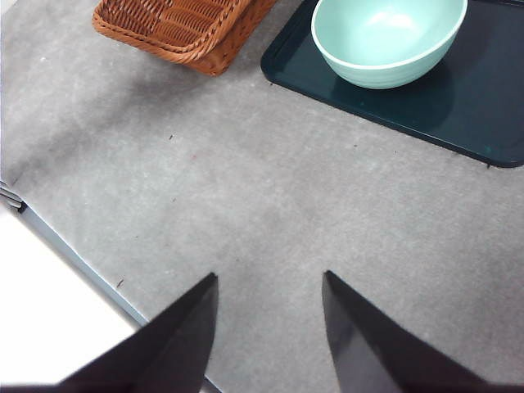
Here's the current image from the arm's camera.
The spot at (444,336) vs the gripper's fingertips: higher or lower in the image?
Lower.
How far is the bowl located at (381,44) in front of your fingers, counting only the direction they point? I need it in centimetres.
27.7 centimetres.
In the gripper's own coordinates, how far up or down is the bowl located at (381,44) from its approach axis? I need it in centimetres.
Up 7.8 centimetres.
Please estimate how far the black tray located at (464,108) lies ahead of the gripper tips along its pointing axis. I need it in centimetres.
20.5 centimetres.
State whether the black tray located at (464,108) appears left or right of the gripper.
Right.
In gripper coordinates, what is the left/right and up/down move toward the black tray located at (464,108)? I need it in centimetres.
Right 16.0 centimetres, up 2.8 centimetres.
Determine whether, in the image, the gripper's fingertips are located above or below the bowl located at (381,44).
Below.
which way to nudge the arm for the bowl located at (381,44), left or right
Right.
